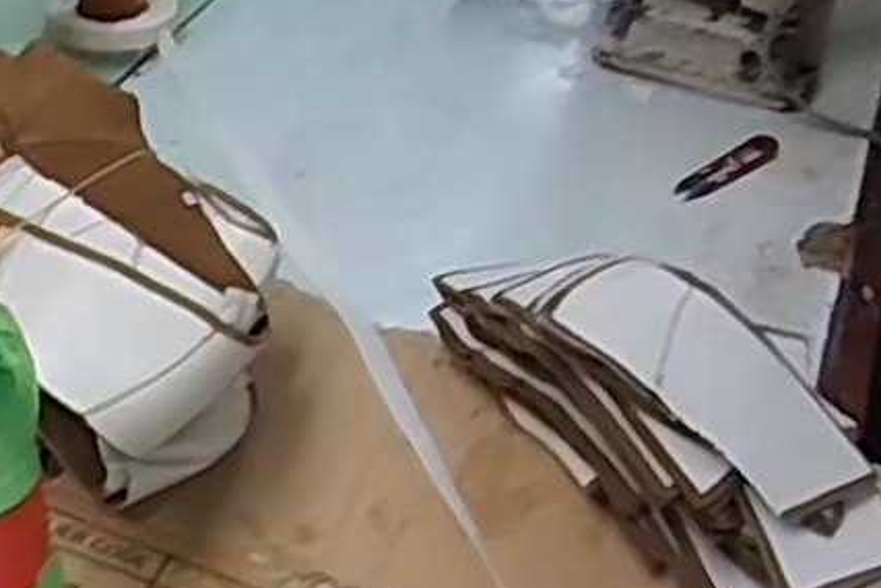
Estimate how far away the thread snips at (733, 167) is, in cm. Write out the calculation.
Edge pixels: (680, 198), (777, 139)
Actual span ≈ 7.8 cm
Span in pixels = sqrt((777 - 680)^2 + (198 - 139)^2) = 114 px
Focal length ≈ 1300 px
Depth = focal length * actual span / span in pixels = 1300 * 7.8 / 114 = 88.9 cm
